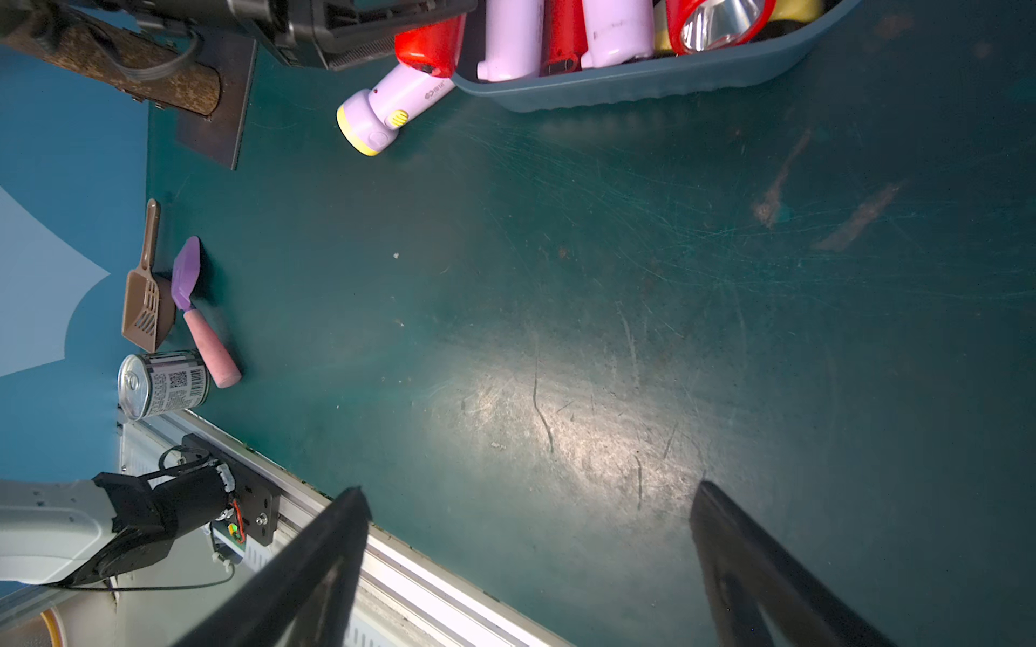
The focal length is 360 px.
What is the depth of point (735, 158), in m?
0.23
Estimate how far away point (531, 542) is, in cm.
30.5
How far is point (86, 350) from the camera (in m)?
0.57
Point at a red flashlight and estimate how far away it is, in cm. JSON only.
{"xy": [430, 47], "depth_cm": 20.9}
